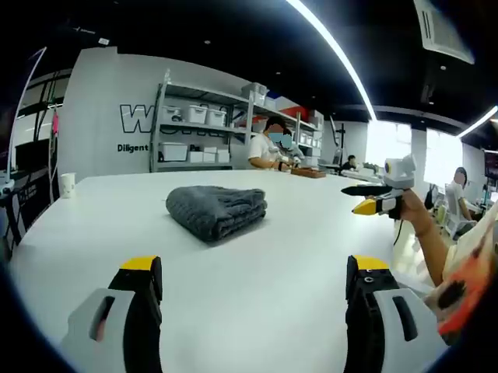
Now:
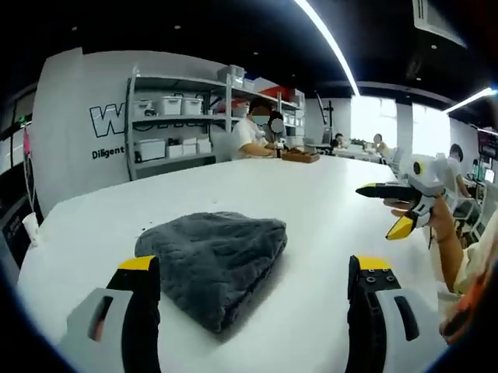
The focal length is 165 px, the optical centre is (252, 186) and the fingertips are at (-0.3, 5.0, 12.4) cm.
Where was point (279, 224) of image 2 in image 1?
[259, 190]
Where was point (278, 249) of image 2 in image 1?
[257, 204]
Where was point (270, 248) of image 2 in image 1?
[251, 202]
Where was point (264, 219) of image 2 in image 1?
[252, 189]
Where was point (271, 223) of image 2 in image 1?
[255, 190]
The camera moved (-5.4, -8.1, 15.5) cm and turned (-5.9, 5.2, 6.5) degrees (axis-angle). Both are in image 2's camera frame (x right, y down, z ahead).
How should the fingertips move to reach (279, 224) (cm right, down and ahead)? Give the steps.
Match in image 1: (259, 190)
Lens distortion: small
Without the rotation = (259, 190) rotated by (5.9, -5.2, -6.5) degrees = (243, 173)
Disparity in y = 173 - 224 = -51 px
Pixels from centre = 173 - 186 = -13 px
Depth = (focal length * move down - pixels from centre * move ahead) / disparity = (165 * (-8.1) - (-13) * 15.5) / (-51) = (-1336.5 - (-201.5)) / (-51) = -1135 / (-51) = 22.3 cm
Right of the camera ~ 3.7 cm
Down from the camera ~ 5.4 cm
From the fingertips = (right, down, depth) - fingertips = (3.7, 5.4, 22.3) - (-0.3, 5.0, 12.4) = (4.0, 0.4, 9.9) cm
Between the fingers? no
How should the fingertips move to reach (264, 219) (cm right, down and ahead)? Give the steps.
Match in image 1: (252, 189)
Lens distortion: small
Without the rotation = (252, 189) rotated by (5.9, -5.2, -6.5) degrees = (236, 173)
Disparity in y = 173 - 219 = -46 px
Pixels from centre = 173 - 186 = -13 px
Depth = (focal length * move down - pixels from centre * move ahead) / disparity = (165 * (-8.1) - (-13) * 15.5) / (-46) = (-1336.5 - (-201.5)) / (-46) = -1135 / (-46) = 24.7 cm
Right of the camera = (x - centre x) * depth / focal length = (264 - 252) * 24.7 / 165 = 1.8 cm
Down from the camera = (y - centre y) * depth / focal length = (219 - 186) * 24.7 / 165 = 4.9 cm
From the fingertips = (right, down, depth) - fingertips = (1.8, 4.9, 24.7) - (-0.3, 5.0, 12.4) = (2.1, -0.1, 12.3) cm
Between the fingers? no
